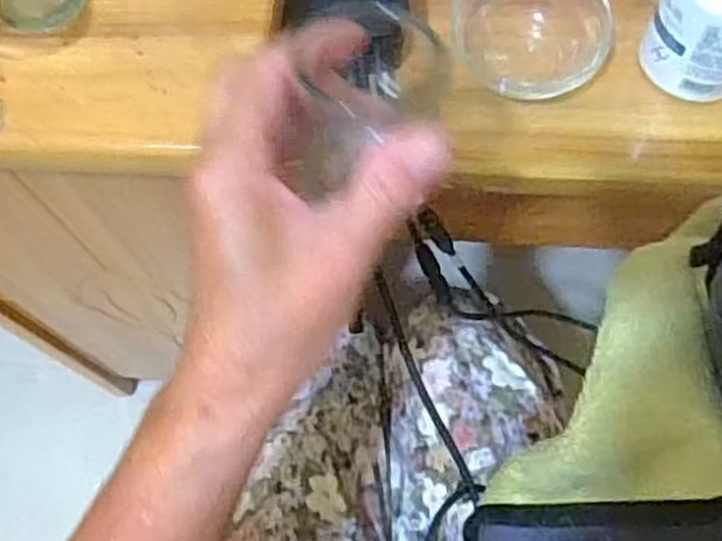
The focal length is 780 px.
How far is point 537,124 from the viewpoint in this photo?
453 millimetres

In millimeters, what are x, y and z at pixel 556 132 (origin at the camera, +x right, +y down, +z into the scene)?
(113, -83, 452)

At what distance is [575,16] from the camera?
440mm

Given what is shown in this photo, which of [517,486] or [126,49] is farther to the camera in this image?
[126,49]

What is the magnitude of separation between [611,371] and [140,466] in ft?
0.547

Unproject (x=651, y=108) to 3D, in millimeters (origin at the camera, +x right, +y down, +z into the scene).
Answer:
(166, -95, 445)

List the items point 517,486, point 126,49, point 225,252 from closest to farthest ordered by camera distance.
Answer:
point 225,252 < point 517,486 < point 126,49

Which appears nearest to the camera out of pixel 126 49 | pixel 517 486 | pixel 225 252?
pixel 225 252

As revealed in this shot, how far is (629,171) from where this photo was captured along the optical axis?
1.466 ft

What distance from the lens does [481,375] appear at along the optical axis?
57.1 centimetres

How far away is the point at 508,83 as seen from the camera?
1.486 feet

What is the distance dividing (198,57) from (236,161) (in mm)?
118

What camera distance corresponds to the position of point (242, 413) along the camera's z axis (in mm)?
268

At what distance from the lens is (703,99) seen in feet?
1.425

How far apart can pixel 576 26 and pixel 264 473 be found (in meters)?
0.356

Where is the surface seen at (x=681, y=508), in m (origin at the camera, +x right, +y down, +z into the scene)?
(0.110, 0.080, 0.289)

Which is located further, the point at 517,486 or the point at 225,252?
the point at 517,486

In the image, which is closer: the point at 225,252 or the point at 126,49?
the point at 225,252

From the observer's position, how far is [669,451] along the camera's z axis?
0.897 ft

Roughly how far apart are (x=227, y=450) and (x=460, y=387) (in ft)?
1.048

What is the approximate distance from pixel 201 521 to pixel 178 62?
0.200 meters

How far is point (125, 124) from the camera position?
0.344 meters

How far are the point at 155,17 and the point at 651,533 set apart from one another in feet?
0.996
